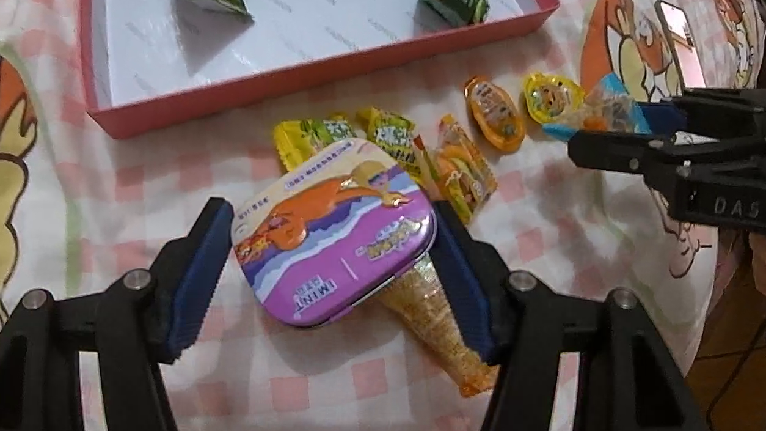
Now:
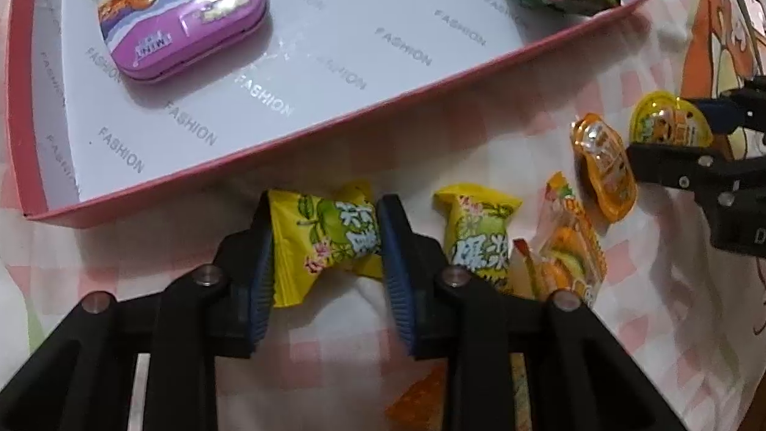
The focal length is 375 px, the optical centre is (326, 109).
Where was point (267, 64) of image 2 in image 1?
[249, 44]
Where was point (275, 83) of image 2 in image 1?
[253, 55]
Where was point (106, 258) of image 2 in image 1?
[134, 162]
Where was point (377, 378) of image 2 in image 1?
hidden
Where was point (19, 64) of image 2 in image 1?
[86, 23]
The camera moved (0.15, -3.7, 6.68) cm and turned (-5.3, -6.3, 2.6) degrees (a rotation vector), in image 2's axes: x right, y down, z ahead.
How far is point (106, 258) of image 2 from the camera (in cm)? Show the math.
In image 1: (134, 162)
Lens distortion: too large to triangulate
Estimated depth: about 10.5 cm
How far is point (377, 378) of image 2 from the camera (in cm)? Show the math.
In image 1: hidden, so can't triangulate
Estimated depth: about 10.1 cm
